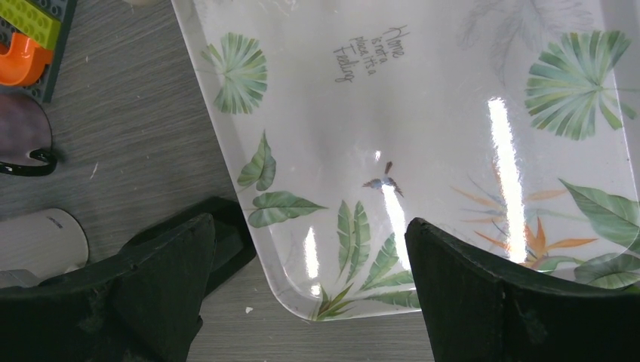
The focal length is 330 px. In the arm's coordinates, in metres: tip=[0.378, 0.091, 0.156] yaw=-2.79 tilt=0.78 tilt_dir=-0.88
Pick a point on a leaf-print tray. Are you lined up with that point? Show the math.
Leaf-print tray: pixel (441, 111)
Where the gripper would land if it went straight down: (361, 183)
Error right in the picture ≈ 0.061 m
Error up in the picture ≈ 0.058 m
Picture right, in the arm's axes = (cos(yaw), sin(yaw)) = (cos(-2.79), sin(-2.79)) = (-0.939, -0.344)
Picture up, in the arm's axes = (-sin(yaw), cos(yaw)) = (0.344, -0.939)
Move = error right · picture right + error up · picture up = 0.061 · (-0.939, -0.344) + 0.058 · (0.344, -0.939) = (-0.037, -0.075) m
Target = tip + move = (0.378, 0.091) + (-0.037, -0.075) = (0.341, 0.016) m
Distance to move = √((-0.037)² + (-0.075)²) = 0.084 m
Lined up (within 0.02 m)? 0.084 ≥ 0.02, so no
